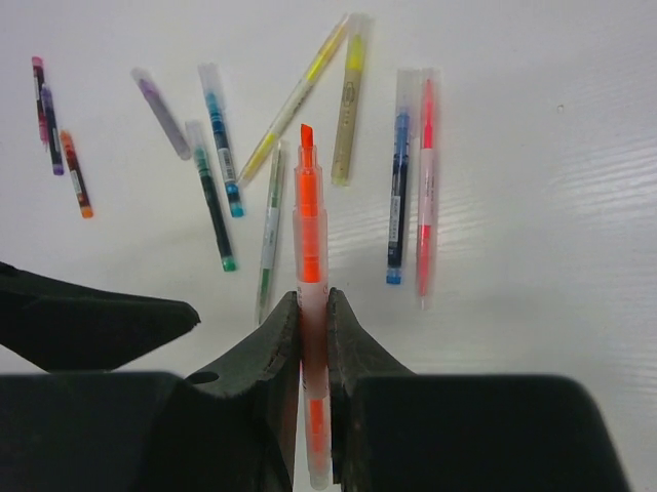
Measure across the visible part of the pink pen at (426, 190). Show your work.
Physical size ≈ 15.4 cm
Edges: (426, 69), (426, 308)
Apparent size = 308 - 69 = 239 px
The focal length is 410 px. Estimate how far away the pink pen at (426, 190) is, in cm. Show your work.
Distance from the camera = focal length · physical size / apparent size = 410 · 15.4 / 239 = 26.4 cm
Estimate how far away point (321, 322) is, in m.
0.13
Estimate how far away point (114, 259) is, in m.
0.42
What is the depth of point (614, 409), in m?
0.21
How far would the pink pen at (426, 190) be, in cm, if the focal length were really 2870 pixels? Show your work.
Distance from the camera = focal length · physical size / apparent size = 2870 · 15.4 / 239 = 184.9 cm
